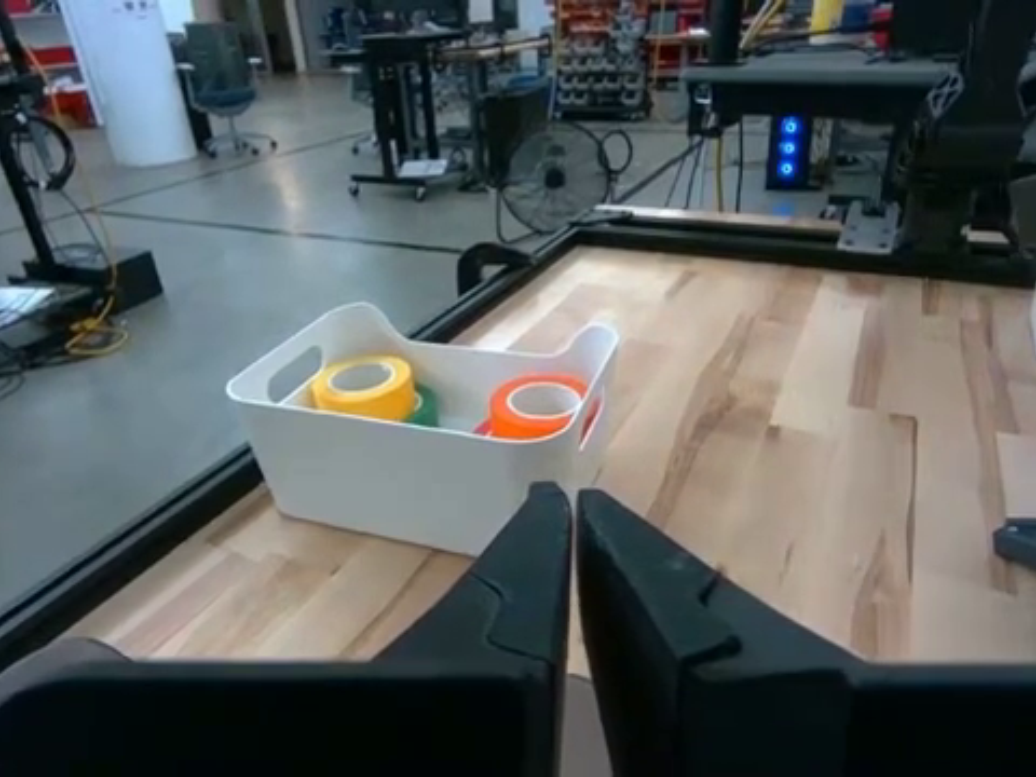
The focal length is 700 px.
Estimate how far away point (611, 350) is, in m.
0.392
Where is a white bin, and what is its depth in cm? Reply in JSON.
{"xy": [402, 482], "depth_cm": 35.2}
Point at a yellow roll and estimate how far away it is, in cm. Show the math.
Pixel: (363, 387)
Endpoints: (311, 388), (413, 388)
Size in the image = 413 - 311 = 102 px
Physical size ≈ 6.3 cm
Distance = focal length × physical size / size in the image = 700 × 6.3 / 102 = 43.2 cm
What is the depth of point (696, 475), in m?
0.419
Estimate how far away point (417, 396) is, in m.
0.456
